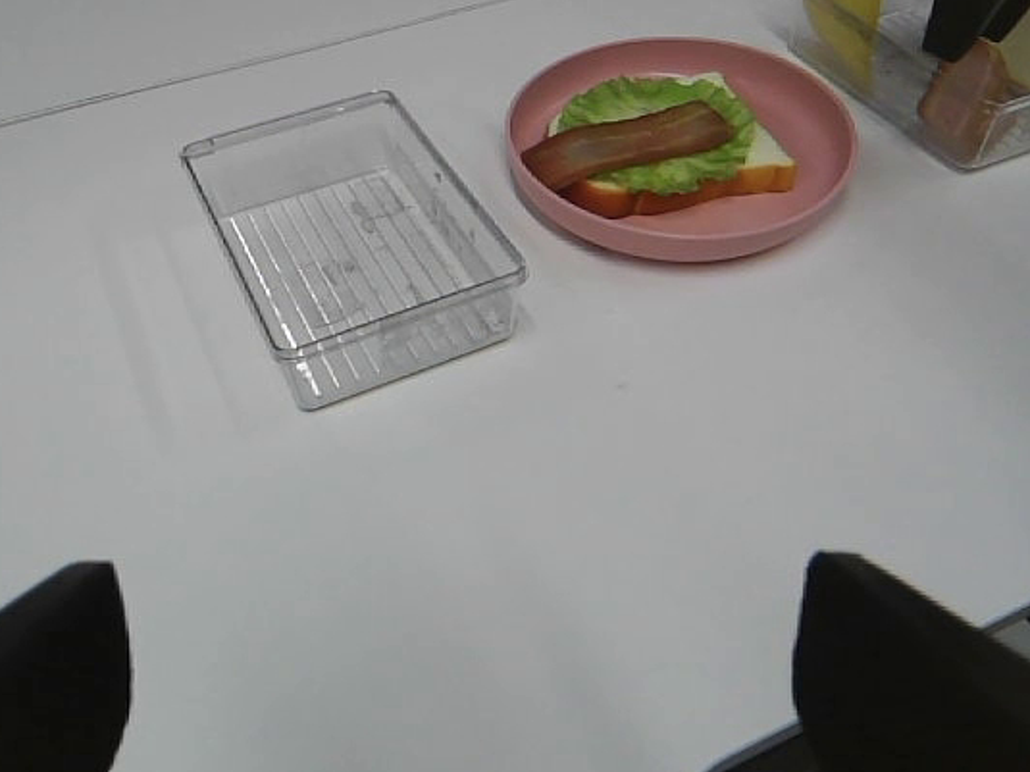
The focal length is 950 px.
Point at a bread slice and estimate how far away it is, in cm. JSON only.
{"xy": [769, 170], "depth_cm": 56.2}
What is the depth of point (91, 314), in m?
0.532
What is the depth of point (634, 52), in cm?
64.6
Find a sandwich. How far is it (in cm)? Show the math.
Location: (642, 145)
Endpoints: (522, 155), (771, 134)
Size in the image = √((771 − 522)² + (155 − 134)²) = 250 px
Physical size ≈ 15.2 cm
Depth = focal length × physical size ÷ size in the image = 950 × 15.2 ÷ 250 = 57.8 cm
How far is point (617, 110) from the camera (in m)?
0.597
